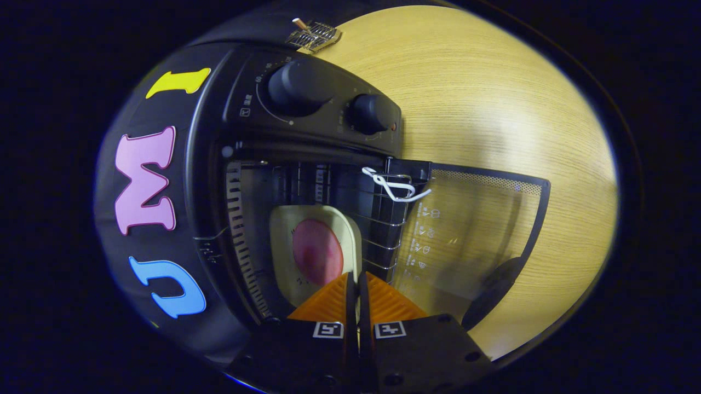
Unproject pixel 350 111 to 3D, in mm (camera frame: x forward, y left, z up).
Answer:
(108, 4, 73)

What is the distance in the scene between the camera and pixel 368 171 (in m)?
0.145

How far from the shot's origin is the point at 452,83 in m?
0.141

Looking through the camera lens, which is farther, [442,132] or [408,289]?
[408,289]

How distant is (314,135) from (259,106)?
0.037 metres

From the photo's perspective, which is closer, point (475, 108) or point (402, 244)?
point (475, 108)

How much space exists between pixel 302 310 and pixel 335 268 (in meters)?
0.078

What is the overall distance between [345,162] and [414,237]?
14.2 centimetres

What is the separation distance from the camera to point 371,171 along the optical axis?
14.6 centimetres

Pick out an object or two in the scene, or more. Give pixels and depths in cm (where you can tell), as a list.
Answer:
- small metal grid (313, 35)
- white tie (391, 186)
- wire rack (383, 219)
- cream plate (285, 241): 20.8 cm
- black toaster oven (219, 137): 5.6 cm
- dark door handle (493, 290)

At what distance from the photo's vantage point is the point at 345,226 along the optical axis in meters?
0.154

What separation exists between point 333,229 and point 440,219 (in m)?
0.119

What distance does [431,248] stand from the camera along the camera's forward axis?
7.76 inches

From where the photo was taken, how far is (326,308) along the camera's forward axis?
8.9 cm

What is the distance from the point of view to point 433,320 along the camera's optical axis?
62 mm

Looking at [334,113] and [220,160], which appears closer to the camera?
[220,160]

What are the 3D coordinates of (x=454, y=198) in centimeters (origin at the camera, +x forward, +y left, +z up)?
(17.5, -10.8, 0.7)

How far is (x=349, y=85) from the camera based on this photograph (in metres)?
0.100
